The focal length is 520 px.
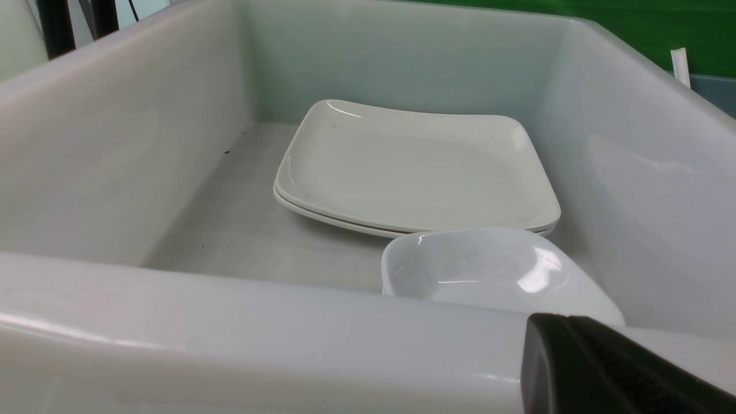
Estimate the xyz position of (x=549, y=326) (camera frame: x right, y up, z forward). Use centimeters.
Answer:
(3.7, -2.3, 10.7)

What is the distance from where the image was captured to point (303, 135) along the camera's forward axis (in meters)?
0.516

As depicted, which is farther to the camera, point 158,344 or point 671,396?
point 158,344

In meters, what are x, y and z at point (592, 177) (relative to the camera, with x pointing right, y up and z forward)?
(0.187, 0.030, 0.437)

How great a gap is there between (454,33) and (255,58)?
21.9 centimetres

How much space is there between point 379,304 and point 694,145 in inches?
10.26

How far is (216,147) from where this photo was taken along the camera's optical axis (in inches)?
19.86

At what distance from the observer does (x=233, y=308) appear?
0.138m

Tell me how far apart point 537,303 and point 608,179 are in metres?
0.143

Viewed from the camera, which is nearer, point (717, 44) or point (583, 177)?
point (583, 177)

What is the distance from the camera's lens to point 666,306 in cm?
31.3

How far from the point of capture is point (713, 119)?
1.006 ft

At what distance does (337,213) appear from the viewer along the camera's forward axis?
397mm

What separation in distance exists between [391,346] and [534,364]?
0.038 metres

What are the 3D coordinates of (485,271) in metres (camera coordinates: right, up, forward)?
(0.077, -0.039, 0.348)

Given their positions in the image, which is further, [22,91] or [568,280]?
[568,280]

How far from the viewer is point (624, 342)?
0.103 meters

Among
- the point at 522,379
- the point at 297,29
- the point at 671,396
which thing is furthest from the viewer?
the point at 297,29

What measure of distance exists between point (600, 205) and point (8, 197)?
1.289ft

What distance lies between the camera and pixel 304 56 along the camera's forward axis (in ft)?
1.890

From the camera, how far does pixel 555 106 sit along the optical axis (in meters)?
0.551

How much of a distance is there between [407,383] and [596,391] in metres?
0.050

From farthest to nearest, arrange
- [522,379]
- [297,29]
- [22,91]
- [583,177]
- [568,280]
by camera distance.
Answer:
[297,29] > [583,177] > [568,280] > [22,91] > [522,379]
